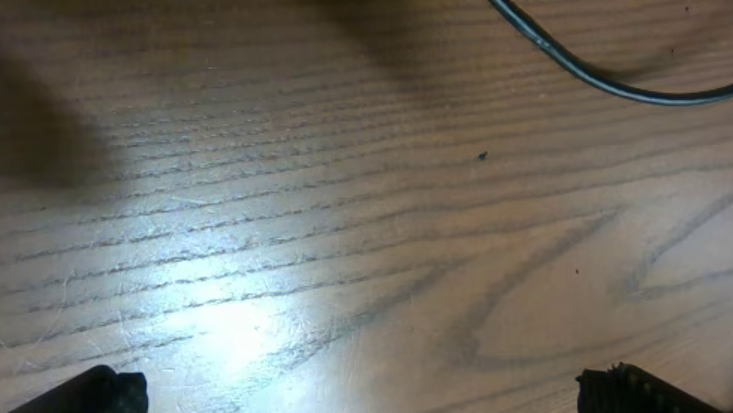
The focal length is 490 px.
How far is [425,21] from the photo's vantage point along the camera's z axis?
0.478 feet

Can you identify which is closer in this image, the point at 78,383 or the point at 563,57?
the point at 78,383

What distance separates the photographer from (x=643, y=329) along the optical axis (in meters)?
0.252

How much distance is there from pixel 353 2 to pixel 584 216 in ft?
0.429

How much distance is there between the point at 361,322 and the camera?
0.576ft

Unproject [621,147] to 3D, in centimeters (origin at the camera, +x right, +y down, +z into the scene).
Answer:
(10.4, -2.4, 19.7)

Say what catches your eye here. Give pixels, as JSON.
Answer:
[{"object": "cable", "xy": [633, 92]}]

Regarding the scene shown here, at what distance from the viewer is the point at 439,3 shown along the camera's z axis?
145mm

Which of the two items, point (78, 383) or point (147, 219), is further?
point (147, 219)

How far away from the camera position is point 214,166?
0.136 m

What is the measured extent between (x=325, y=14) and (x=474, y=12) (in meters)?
0.048

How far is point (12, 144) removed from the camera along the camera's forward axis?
4.53 inches

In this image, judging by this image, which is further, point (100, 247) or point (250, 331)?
point (250, 331)

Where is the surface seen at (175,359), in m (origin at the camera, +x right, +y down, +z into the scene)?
(-0.060, 0.048, 0.151)

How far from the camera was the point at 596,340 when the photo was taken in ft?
0.782

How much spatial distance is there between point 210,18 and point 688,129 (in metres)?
0.200

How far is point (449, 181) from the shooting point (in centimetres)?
16.9

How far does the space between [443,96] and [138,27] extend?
0.089 meters
